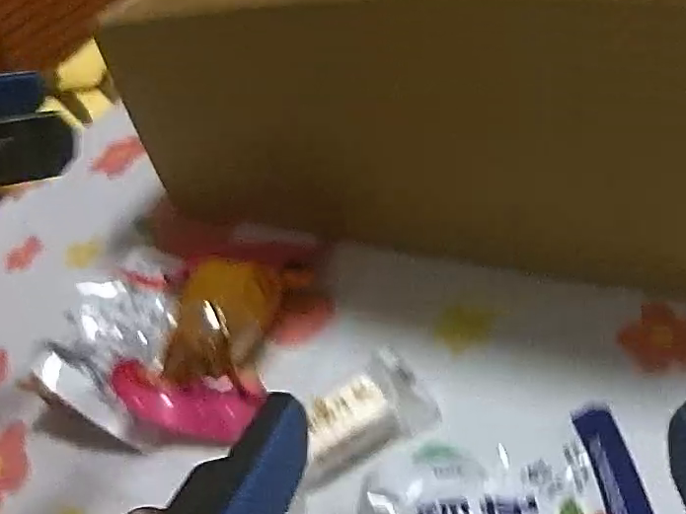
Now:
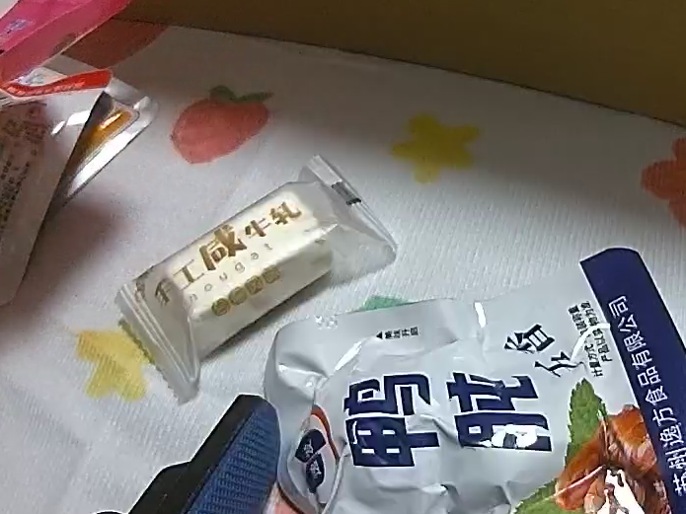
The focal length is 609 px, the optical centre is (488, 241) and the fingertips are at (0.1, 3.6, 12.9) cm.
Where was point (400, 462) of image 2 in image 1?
out of view
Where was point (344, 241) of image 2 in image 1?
[404, 407]
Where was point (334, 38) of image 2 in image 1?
[374, 237]
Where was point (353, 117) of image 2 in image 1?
[398, 309]
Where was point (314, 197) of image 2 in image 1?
[380, 377]
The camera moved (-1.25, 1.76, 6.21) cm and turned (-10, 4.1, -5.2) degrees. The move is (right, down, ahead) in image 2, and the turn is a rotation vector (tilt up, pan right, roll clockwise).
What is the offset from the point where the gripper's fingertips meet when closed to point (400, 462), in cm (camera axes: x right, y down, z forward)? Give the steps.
Same point in image 1: out of view, so can't triangulate
Estimated depth ≈ 9.6 cm
Right of the camera ≈ -1.5 cm
Down from the camera ≈ 3.7 cm
Offset = (right, down, depth) − fingertips = (-1.5, 3.7, 9.6) − (0.1, 3.6, 12.9) = (-1.6, 0.1, -3.3) cm
Would closing now pinch that exact spot? maybe
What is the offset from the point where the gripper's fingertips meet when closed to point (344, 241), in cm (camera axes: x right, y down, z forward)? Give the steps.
Same point in image 1: (404, 407)
Lens distortion: too large to triangulate
Estimated depth ≈ 13.8 cm
Right of the camera = (x − centre x) × depth ÷ focal length = (344 − 488) × 13.8 ÷ 609 = -3.3 cm
Down from the camera = (y − centre y) × depth ÷ focal length = (241 − 241) × 13.8 ÷ 609 = 0.0 cm
Offset = (right, down, depth) − fingertips = (-3.3, 0.0, 13.8) − (0.1, 3.6, 12.9) = (-3.4, -3.6, 0.9) cm
Would closing now pinch that exact spot? no
